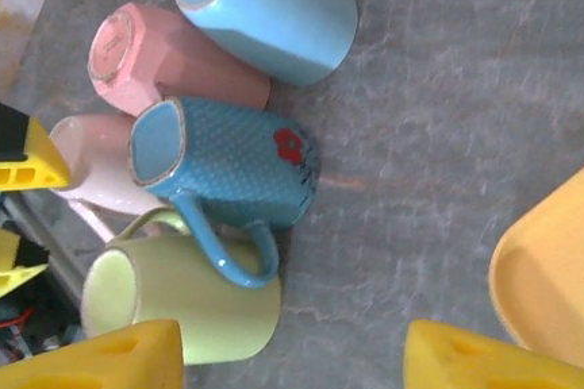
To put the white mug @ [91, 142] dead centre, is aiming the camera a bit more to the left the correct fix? yes
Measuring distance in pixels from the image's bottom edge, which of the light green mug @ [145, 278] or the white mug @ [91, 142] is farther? the white mug
